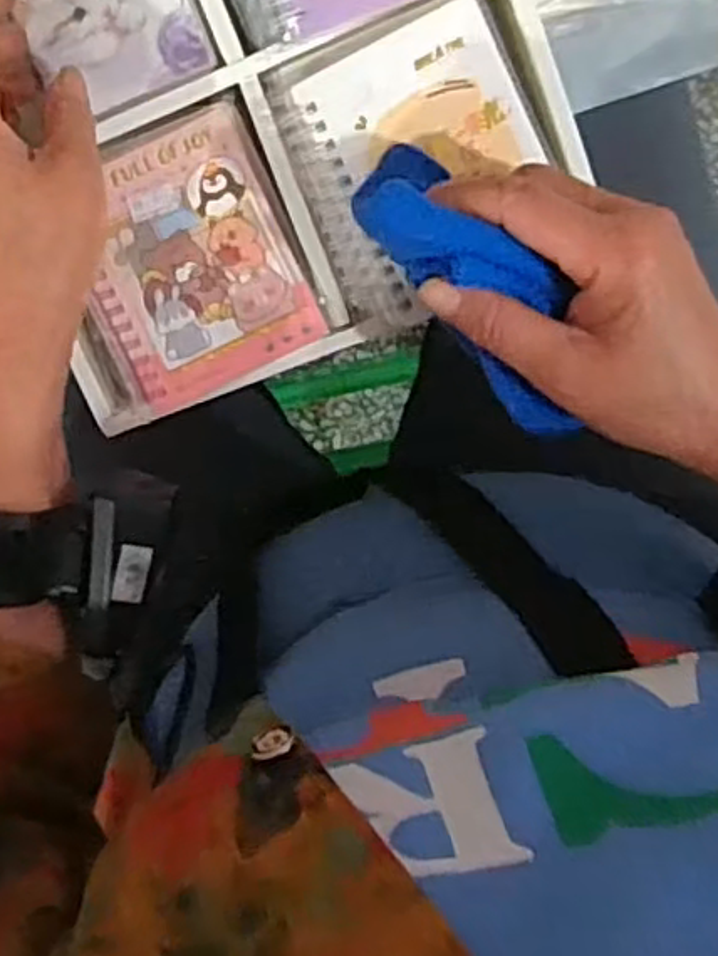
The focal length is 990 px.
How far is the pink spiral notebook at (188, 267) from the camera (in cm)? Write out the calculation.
Opposite edges: (111, 147), (215, 397)
Actual size ~ 12.2 cm
Size in the image = sqrt((215 - 111)**2 + (397 - 147)**2) = 271 px
Depth = focal length * actual size / size in the image = 990 * 12.2 / 271 = 44.6 cm
